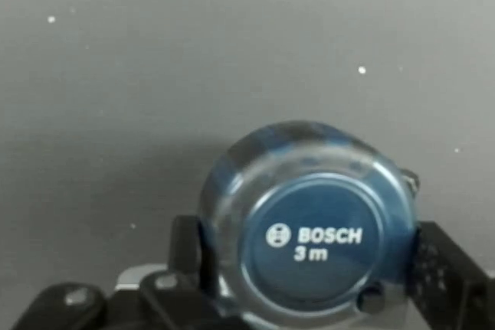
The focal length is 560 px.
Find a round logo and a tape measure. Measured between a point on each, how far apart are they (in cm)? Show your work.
Round logo: pixel (277, 234), depth ≈ 14.7 cm
Tape measure: pixel (308, 200), depth ≈ 14.6 cm
Difference across the image ≈ 1.2 cm
Depth difference = 14.7 - 14.6 = 0.1 cm
Total distance = √(difference across the image² + depth difference²) = √(1.2² + 0.1²) = 1.2 cm
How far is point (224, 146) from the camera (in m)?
0.228
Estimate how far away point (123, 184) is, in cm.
22.8
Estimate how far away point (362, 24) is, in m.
0.220
